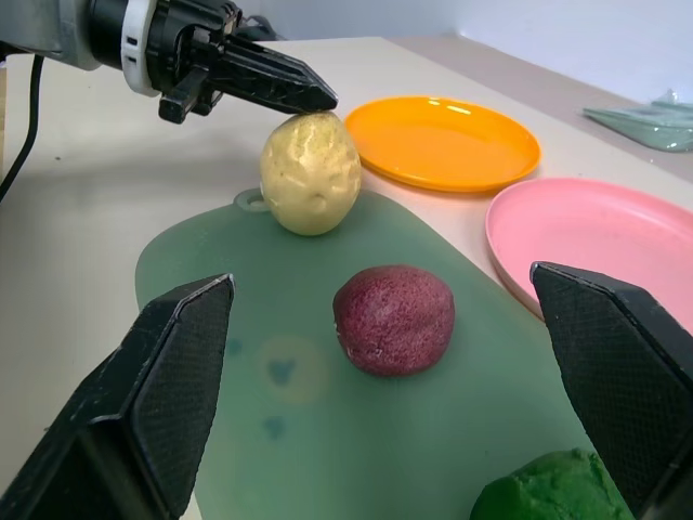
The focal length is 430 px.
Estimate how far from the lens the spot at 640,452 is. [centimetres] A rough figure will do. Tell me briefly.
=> The range from the camera to the spot at 640,452 is 7 centimetres.
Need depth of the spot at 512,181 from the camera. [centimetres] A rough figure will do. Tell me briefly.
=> The camera sees the spot at 512,181 at a depth of 39 centimetres.
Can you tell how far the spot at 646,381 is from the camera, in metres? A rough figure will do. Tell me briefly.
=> In this image, the depth of the spot at 646,381 is roughly 0.06 metres.
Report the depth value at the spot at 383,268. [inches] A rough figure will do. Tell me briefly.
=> The estimated depth of the spot at 383,268 from the camera is 9 inches.
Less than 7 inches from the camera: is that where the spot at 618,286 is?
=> yep
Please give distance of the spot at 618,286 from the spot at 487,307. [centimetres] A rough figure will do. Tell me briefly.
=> The spot at 618,286 and the spot at 487,307 sit about 20 centimetres from each other.
